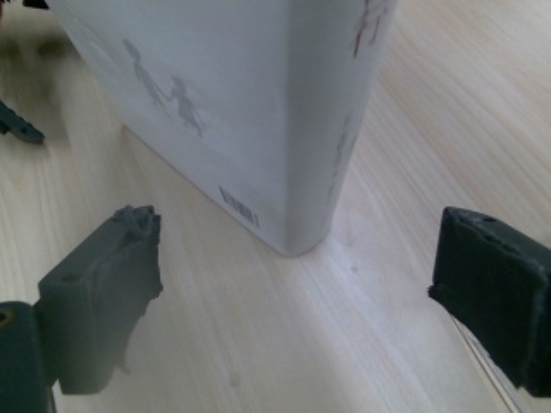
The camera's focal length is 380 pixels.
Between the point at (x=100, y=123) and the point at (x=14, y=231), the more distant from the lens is the point at (x=100, y=123).
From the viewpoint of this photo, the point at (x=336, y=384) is 18 centimetres away.
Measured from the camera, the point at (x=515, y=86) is 26 centimetres away.
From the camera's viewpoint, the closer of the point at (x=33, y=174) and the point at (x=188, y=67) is the point at (x=188, y=67).
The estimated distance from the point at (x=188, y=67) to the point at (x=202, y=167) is 7 centimetres.
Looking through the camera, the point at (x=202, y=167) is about 19 centimetres away.
